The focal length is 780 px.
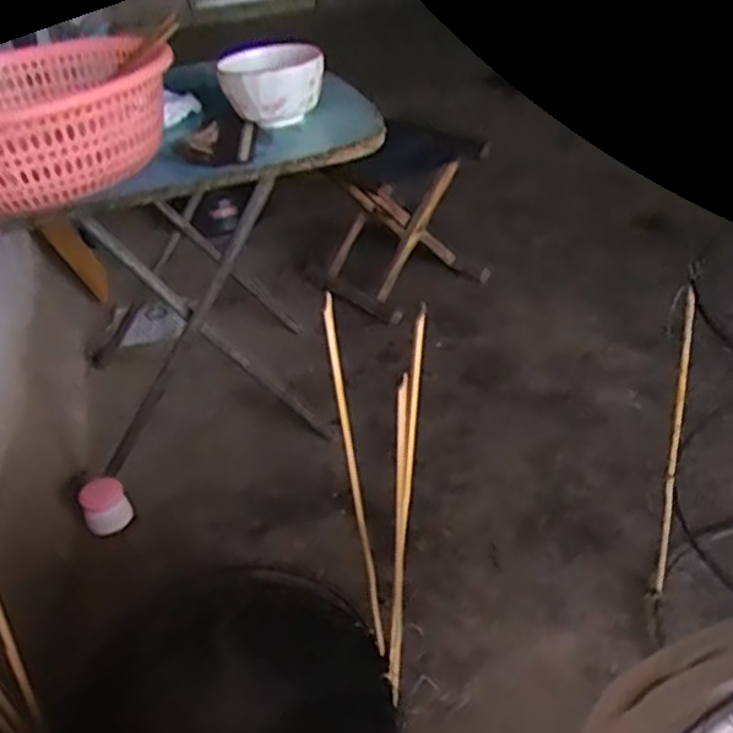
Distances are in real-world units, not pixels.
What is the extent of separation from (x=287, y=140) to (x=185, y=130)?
0.169m

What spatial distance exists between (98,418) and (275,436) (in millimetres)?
377

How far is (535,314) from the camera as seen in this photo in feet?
4.727

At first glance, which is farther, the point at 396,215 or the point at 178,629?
the point at 396,215

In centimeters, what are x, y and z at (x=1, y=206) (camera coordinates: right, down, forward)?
(-38.2, -16.8, 81.7)

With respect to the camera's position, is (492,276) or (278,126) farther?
(492,276)

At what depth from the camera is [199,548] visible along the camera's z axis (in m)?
1.114

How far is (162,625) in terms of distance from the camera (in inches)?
30.79

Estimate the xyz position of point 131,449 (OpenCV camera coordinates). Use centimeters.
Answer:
(-33.0, 11.6, 109.8)

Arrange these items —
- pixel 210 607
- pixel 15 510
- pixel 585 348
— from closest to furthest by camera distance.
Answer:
1. pixel 210 607
2. pixel 15 510
3. pixel 585 348

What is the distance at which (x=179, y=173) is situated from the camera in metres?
1.068

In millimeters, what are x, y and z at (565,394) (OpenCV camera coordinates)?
(317, 44, 1241)

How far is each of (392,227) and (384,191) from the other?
23.4cm

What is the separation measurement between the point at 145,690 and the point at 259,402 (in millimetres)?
480

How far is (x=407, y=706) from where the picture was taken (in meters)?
0.806

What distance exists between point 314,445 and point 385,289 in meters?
0.409

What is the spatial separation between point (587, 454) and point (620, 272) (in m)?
0.544

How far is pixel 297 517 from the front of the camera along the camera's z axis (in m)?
1.103

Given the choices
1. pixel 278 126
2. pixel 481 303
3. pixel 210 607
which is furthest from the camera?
pixel 481 303

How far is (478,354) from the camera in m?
1.345

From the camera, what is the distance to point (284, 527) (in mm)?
1102

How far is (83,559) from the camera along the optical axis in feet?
3.476

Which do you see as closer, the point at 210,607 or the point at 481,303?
the point at 210,607
